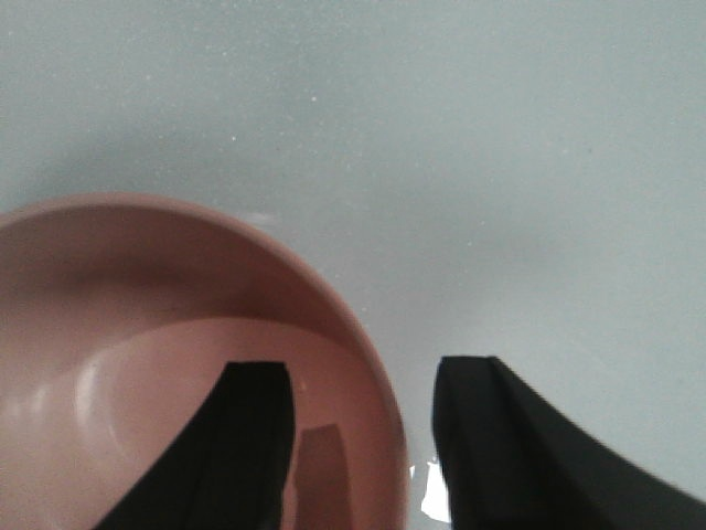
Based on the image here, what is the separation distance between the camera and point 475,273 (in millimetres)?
176

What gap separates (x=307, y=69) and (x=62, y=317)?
0.342 feet

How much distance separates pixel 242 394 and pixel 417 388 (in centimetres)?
9.2

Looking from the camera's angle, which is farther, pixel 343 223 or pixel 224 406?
pixel 343 223

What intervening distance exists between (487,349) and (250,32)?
0.13 meters

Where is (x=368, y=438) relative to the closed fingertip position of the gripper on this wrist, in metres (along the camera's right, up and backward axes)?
(0.002, -0.014, -0.018)

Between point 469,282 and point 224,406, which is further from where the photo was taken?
point 469,282

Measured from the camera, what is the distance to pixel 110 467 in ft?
0.57

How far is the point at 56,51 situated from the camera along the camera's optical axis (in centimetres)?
17.9

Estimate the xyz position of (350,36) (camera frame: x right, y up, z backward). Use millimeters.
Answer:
(0, 69, -175)

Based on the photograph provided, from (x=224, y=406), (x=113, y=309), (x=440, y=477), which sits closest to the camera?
(x=224, y=406)

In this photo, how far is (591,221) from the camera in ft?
0.57

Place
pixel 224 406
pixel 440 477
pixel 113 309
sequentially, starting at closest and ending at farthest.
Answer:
1. pixel 224 406
2. pixel 113 309
3. pixel 440 477

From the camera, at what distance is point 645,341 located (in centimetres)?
17.5

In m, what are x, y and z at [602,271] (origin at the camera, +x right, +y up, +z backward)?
(0.081, -0.006, -0.174)

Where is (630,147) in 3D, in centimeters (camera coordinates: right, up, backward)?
(8.8, 3.3, -17.3)

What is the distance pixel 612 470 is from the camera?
76 millimetres

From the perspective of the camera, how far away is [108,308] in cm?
15.8

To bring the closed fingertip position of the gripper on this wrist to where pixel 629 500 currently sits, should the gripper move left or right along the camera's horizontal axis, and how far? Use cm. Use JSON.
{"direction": "right", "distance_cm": 3.2}

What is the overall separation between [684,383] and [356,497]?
0.11 meters

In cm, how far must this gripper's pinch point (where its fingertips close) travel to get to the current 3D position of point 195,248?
5.8

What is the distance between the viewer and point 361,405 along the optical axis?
0.14 metres

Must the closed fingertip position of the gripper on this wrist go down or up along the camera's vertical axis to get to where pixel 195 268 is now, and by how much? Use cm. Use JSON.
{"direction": "up", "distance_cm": 2.7}

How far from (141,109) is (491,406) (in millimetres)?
144

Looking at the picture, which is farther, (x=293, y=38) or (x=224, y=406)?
(x=293, y=38)

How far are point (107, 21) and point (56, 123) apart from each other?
37mm

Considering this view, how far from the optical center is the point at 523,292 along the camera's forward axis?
0.18 m
